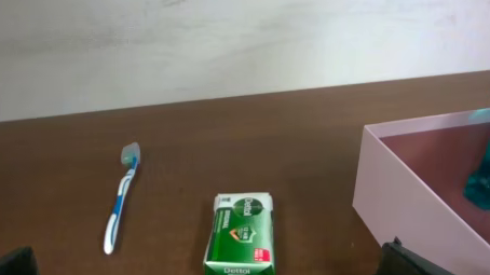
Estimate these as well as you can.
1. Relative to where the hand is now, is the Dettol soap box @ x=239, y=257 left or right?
Right, as far as I can tell.
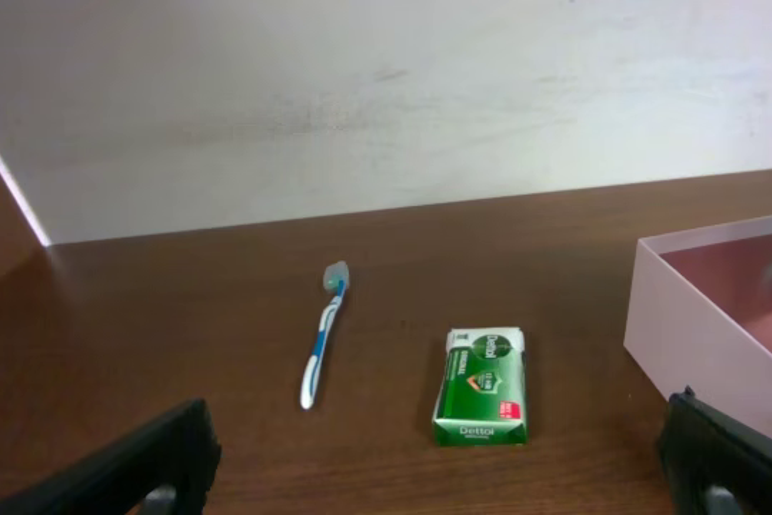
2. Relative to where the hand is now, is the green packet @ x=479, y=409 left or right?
Right, as far as I can tell.
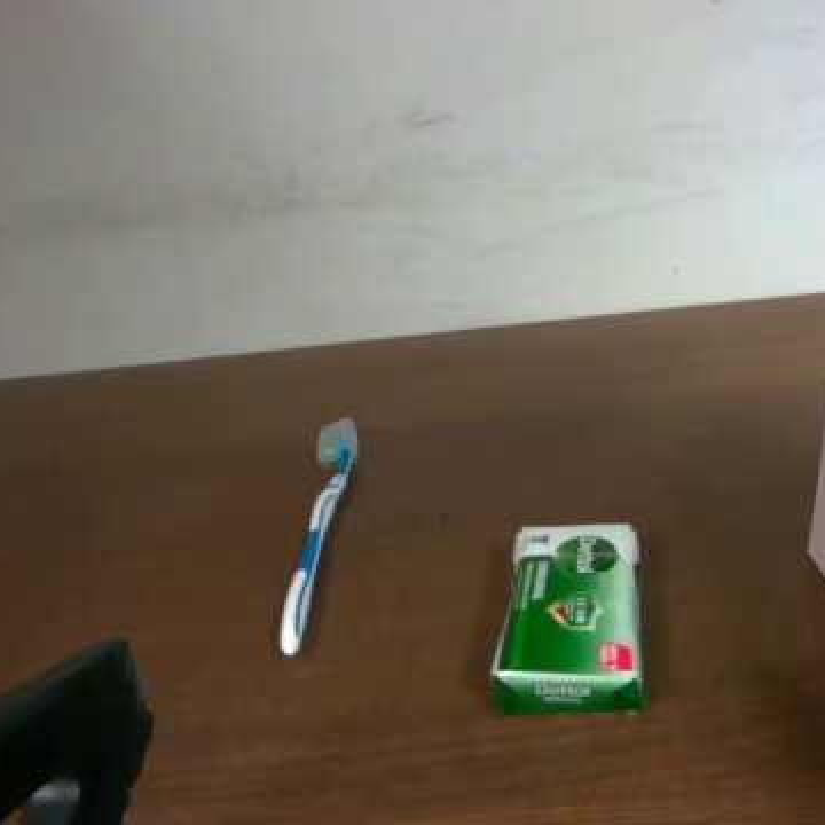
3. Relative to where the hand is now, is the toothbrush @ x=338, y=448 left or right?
Left, as far as I can tell.
